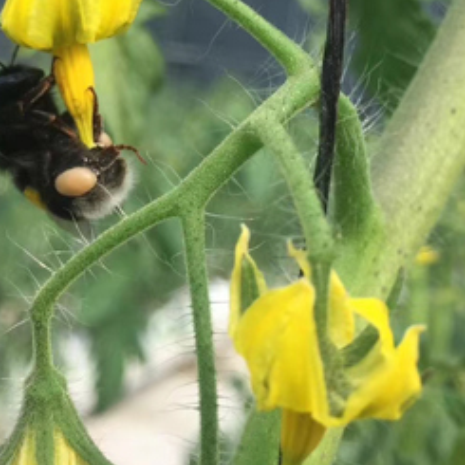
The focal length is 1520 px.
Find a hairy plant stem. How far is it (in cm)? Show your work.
Location: (169, 205)
Edges: (33, 323), (314, 76)
Span in the image = √((314 − 33)² + (323 − 76)²) = 374 px
Actual span ≈ 3.6 cm
Depth = focal length × actual span / span in the image = 1520 × 3.6 / 374 = 14.6 cm
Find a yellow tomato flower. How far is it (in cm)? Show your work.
Location: (302, 365)
Edges: (234, 272), (374, 418)
Span in the image = √((374 − 234)² + (418 − 272)²) = 202 px
Actual span ≈ 1.8 cm
Depth = focal length × actual span / span in the image = 1520 × 1.8 / 202 = 13.5 cm
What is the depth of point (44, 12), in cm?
15.0
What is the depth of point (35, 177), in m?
0.199
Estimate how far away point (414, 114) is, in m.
0.178
